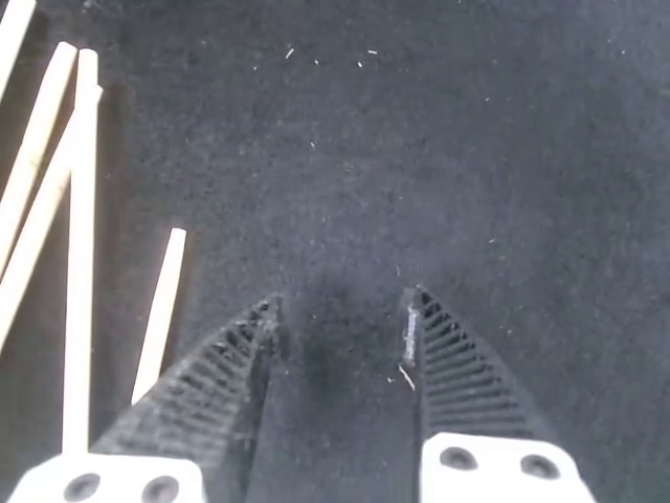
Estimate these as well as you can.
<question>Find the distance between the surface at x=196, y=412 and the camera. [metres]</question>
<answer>0.092 metres</answer>
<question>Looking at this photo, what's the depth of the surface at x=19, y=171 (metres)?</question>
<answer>0.130 metres</answer>
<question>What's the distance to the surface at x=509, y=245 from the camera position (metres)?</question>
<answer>0.150 metres</answer>
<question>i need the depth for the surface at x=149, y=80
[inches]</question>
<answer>5.6 inches</answer>
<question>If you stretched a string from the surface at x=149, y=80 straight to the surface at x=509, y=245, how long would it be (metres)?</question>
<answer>0.121 metres</answer>
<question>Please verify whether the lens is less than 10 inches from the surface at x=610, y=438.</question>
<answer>yes</answer>
